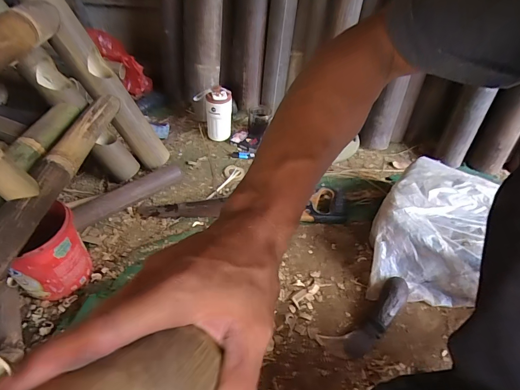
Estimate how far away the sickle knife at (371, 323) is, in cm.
60.4
